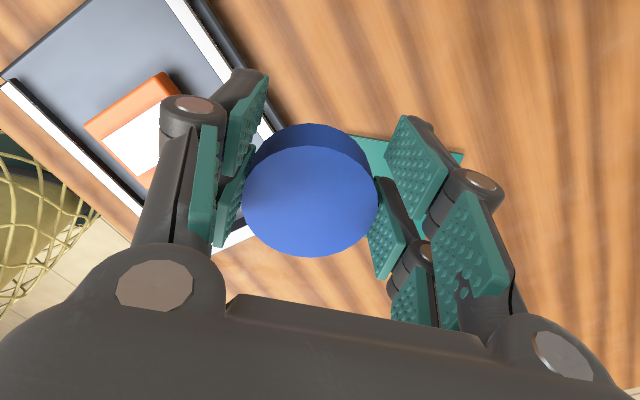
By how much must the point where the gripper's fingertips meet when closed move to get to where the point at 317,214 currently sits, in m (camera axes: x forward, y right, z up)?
(0.004, -0.001, -0.018)

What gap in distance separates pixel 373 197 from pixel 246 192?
1.99 inches

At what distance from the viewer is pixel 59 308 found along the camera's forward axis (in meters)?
0.032

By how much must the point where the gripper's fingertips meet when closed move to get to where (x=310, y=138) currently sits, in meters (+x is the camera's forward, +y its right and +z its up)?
(-0.006, -0.004, 0.011)

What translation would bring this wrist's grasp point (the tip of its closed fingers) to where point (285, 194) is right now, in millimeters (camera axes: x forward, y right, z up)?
(-2, -14, -10)

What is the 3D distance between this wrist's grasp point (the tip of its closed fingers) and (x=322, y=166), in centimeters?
0.7

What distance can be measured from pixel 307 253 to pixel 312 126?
56 mm

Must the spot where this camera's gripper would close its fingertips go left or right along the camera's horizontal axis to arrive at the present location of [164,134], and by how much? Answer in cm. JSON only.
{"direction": "left", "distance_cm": 3.8}

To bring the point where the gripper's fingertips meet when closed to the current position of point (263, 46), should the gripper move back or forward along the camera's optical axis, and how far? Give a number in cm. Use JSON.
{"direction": "forward", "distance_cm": 16.1}

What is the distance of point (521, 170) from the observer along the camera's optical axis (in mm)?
361

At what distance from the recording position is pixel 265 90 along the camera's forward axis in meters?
0.122

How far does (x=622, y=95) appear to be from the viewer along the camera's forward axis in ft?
1.033

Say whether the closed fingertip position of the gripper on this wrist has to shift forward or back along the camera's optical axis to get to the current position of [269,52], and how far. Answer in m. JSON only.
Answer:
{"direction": "forward", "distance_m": 0.164}

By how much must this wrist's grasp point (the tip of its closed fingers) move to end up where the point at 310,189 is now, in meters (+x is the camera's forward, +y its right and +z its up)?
(-0.003, -0.004, -0.008)

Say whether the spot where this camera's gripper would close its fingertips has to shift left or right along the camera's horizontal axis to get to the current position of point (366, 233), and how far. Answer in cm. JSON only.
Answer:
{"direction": "right", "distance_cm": 2.0}

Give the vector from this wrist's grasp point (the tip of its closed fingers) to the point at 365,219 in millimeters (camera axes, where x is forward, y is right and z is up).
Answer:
(7, 19, -21)

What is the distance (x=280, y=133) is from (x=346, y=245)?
0.185 feet

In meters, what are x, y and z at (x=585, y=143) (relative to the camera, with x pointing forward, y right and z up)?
(0.343, 0.280, 0.060)

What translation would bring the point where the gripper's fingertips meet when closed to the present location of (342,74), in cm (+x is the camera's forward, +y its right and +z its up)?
(17.4, 2.1, 10.5)

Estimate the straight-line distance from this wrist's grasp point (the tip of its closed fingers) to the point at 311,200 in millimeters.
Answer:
13
